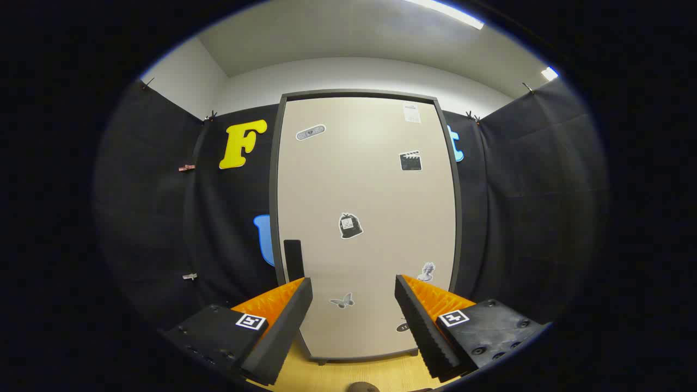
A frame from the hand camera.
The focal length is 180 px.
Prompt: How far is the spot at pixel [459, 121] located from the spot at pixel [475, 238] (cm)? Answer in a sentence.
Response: The segment joining the spot at pixel [459, 121] and the spot at pixel [475, 238] has a length of 79.4 cm.

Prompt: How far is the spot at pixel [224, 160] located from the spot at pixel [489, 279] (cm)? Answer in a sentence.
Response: The segment joining the spot at pixel [224, 160] and the spot at pixel [489, 279] has a length of 161.8 cm.

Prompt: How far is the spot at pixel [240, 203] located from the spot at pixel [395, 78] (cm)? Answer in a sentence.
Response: The segment joining the spot at pixel [240, 203] and the spot at pixel [395, 78] has a length of 130.6 cm.

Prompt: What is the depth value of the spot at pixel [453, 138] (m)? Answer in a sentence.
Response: The camera sees the spot at pixel [453, 138] at a depth of 0.822 m.

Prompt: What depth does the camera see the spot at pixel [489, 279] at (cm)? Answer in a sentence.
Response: In this image, the depth of the spot at pixel [489, 279] is roughly 69.6 cm.

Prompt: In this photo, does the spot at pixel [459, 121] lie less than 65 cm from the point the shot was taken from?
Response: no

